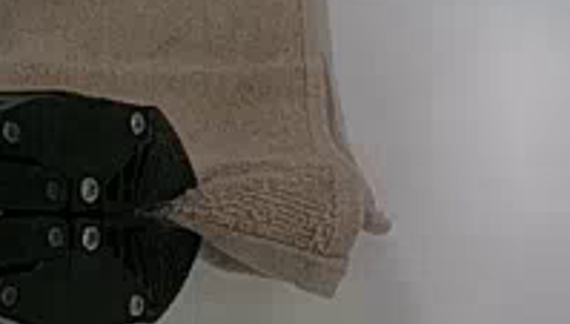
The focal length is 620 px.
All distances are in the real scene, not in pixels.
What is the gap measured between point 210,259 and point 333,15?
0.607 ft

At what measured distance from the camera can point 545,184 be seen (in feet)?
1.16

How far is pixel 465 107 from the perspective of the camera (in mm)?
379

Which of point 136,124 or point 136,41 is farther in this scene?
point 136,41

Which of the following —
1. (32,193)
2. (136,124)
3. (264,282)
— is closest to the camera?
(32,193)

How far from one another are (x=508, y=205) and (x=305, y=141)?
0.402ft

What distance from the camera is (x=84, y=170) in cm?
17.7

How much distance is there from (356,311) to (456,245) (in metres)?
0.07

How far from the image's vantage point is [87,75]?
0.34m

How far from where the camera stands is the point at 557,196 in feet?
1.14

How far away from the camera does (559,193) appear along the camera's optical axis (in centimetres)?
34.9

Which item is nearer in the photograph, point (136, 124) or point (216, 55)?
point (136, 124)

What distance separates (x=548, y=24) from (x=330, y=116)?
0.627 feet

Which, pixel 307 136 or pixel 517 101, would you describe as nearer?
pixel 307 136

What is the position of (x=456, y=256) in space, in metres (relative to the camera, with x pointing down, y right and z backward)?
(0.051, 0.092, -0.323)

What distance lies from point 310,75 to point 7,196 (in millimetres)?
224

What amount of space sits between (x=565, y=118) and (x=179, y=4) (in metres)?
0.24

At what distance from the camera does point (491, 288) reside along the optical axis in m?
0.31

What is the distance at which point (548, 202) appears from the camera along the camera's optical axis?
346 mm

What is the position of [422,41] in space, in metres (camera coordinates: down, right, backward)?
(-0.079, 0.090, -0.404)

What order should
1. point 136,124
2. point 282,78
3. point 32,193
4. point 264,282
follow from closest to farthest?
point 32,193
point 136,124
point 264,282
point 282,78

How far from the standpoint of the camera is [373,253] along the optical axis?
1.052 ft

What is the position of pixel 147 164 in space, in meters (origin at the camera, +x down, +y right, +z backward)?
(0.001, -0.040, -0.199)
